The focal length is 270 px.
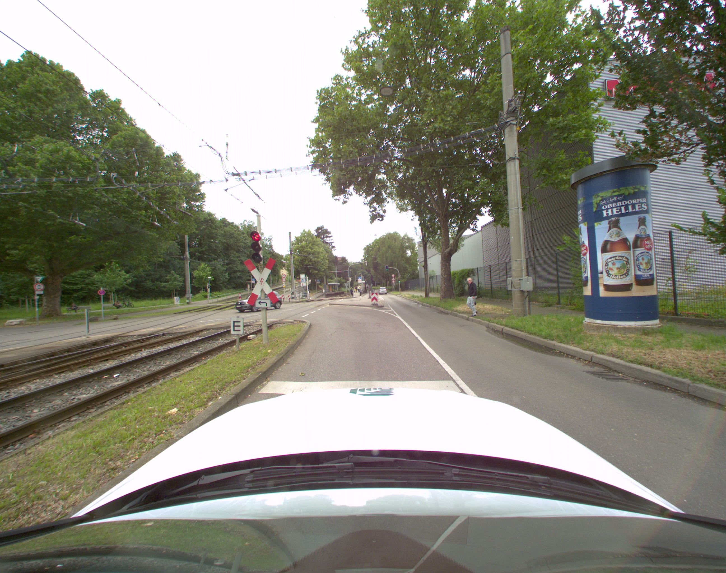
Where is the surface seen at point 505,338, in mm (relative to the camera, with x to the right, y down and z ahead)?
(4127, 1584, 8170)

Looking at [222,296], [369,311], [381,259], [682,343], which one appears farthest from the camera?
[381,259]

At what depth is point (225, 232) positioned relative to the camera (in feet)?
216

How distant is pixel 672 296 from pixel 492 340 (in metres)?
5.82

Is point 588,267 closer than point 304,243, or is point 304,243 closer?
point 588,267

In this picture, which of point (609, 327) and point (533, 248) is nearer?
point (609, 327)

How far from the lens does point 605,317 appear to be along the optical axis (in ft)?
21.9

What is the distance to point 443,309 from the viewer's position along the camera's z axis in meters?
16.9

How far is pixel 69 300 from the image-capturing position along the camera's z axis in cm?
4121

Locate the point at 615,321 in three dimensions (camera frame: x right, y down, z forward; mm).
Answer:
(5936, 876, 6522)

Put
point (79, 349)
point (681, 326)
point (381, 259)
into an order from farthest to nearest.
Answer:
point (381, 259) → point (79, 349) → point (681, 326)

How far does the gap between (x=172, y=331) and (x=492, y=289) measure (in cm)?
2027

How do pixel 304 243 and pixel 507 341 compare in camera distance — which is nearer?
pixel 507 341

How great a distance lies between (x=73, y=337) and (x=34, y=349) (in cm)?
346

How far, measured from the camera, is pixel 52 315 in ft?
81.9

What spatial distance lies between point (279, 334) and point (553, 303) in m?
12.9

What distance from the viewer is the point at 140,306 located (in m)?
39.7

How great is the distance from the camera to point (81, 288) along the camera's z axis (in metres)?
44.4

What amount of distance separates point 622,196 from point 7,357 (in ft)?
57.0

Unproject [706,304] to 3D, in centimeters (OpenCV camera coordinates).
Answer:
(1035, 59, 830)

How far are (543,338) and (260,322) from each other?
11.6 meters

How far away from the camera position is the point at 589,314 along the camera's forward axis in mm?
7049

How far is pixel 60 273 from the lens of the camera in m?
25.1
